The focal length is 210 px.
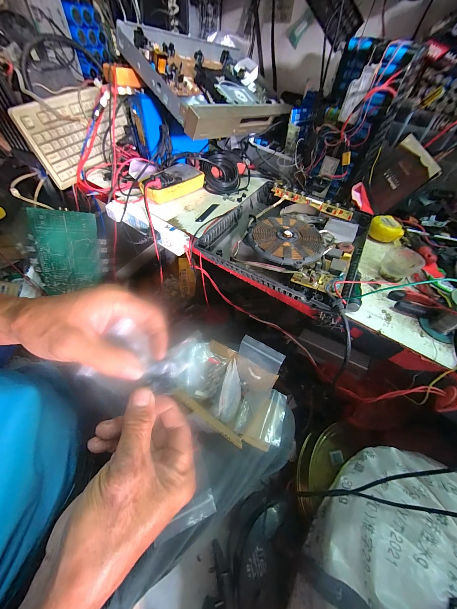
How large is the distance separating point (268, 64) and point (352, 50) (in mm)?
348

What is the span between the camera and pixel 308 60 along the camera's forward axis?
60.3 centimetres

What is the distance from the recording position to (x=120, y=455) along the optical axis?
0.17 meters

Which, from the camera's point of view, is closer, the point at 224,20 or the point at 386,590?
the point at 386,590

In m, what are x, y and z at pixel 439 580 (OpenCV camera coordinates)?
(0.266, 0.348, 0.269)

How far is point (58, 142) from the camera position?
20.02 inches

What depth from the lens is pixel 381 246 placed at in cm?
50.0

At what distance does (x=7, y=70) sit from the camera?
0.53 meters

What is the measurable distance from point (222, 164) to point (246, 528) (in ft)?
3.11

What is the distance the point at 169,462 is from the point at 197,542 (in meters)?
0.72

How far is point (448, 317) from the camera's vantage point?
0.34 meters

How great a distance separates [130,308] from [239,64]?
2.667ft

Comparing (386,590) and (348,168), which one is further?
(348,168)

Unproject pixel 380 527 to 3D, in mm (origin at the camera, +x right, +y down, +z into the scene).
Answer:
(217, 318, 305)

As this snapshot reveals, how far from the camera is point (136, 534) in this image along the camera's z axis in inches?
5.83

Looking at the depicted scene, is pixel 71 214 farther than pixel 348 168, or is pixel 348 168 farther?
pixel 71 214

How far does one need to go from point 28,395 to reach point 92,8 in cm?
104.1

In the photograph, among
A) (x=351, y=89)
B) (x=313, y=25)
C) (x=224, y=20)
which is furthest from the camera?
(x=224, y=20)

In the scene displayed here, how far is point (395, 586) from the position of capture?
10.79 inches

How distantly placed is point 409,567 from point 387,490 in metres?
0.08

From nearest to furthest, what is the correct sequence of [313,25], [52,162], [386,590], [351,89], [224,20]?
[386,590], [351,89], [52,162], [313,25], [224,20]

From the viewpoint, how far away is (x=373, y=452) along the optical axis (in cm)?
40.2

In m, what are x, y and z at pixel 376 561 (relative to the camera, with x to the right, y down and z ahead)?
(0.199, 0.345, 0.287)
